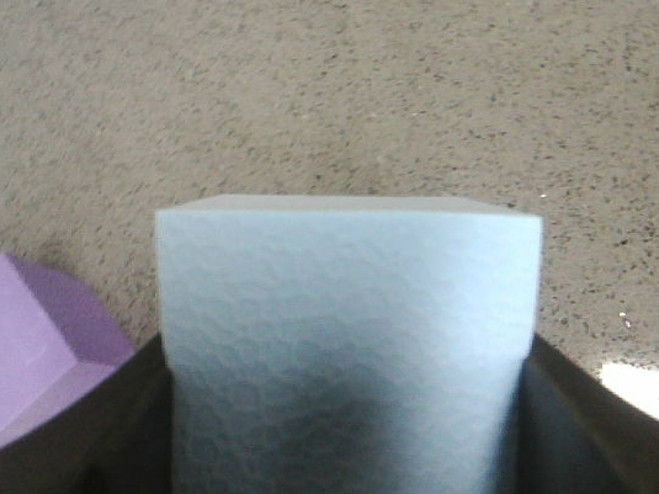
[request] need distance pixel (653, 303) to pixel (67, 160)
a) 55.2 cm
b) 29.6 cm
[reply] b
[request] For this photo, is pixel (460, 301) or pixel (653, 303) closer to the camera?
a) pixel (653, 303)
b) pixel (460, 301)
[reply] b
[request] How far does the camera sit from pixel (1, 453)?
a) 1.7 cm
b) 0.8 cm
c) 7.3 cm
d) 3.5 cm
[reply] c
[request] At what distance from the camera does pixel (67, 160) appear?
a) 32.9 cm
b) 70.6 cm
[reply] a
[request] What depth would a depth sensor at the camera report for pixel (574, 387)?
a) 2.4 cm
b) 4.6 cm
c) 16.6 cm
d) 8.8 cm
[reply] d
